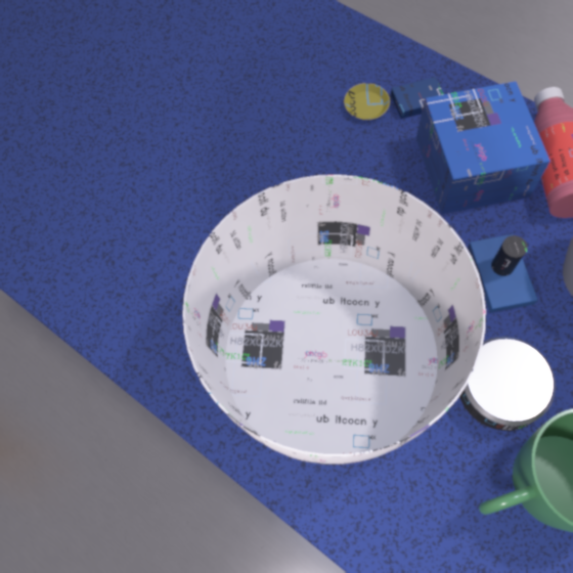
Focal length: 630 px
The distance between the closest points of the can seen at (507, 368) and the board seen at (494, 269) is 0.036 metres.
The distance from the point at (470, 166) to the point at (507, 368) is 0.205 metres.
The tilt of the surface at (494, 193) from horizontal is 90 degrees.
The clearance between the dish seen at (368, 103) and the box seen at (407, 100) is 0.006 metres.
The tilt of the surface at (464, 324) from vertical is 5 degrees.
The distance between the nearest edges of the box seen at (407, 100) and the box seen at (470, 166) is 0.031 metres.
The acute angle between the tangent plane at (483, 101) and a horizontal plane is 0 degrees.
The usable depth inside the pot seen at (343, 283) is 0.141 metres.
